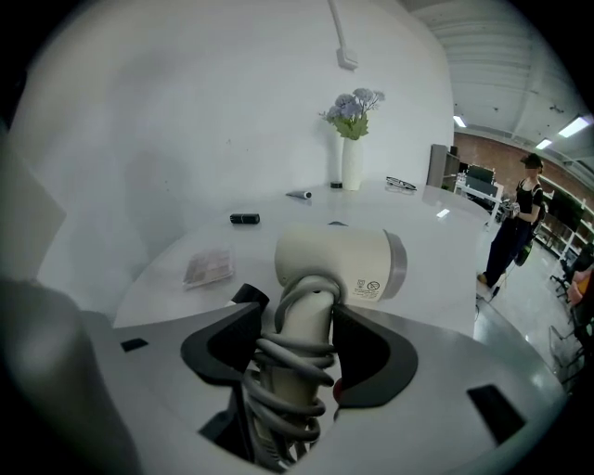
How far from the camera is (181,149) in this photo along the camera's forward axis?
0.322 meters

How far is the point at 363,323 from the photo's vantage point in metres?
0.061

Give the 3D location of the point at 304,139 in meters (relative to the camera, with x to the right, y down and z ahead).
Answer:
(0.035, -0.364, 0.461)

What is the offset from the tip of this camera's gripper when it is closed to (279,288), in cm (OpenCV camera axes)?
(-1.2, 0.8, 5.4)

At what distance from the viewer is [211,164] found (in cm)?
38.4

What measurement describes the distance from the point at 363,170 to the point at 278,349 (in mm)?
762

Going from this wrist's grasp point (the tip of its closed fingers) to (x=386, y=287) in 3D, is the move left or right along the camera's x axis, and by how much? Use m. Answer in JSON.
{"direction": "right", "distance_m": 0.079}

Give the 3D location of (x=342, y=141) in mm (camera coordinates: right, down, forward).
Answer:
(199, -409, 514)

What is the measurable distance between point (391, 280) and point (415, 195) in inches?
21.06

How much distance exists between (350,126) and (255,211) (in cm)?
38.2

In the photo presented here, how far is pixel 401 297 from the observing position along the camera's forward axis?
0.126 m

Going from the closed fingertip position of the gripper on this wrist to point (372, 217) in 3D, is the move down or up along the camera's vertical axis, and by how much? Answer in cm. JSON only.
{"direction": "up", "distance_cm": 9.7}

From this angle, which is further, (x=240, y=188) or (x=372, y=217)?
(x=240, y=188)

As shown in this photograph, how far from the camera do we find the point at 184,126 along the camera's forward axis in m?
0.292

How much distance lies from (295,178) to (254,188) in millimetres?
163

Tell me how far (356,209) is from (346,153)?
0.737 feet

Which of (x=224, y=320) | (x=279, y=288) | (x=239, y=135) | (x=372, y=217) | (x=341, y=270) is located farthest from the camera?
(x=239, y=135)

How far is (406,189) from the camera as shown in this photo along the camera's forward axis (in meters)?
0.481

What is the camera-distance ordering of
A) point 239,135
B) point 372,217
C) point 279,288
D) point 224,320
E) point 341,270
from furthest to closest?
point 239,135, point 372,217, point 279,288, point 341,270, point 224,320

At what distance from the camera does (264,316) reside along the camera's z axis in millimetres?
130

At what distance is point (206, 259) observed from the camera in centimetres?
21.9

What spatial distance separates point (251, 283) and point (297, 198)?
34.0 centimetres

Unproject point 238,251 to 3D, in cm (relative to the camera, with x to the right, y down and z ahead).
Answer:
(-9.9, 2.6, 23.1)

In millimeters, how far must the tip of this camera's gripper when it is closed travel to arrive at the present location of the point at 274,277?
71

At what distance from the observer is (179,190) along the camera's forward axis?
14.75 inches

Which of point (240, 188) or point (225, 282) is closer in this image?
point (225, 282)

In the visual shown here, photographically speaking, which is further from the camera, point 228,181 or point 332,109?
point 228,181
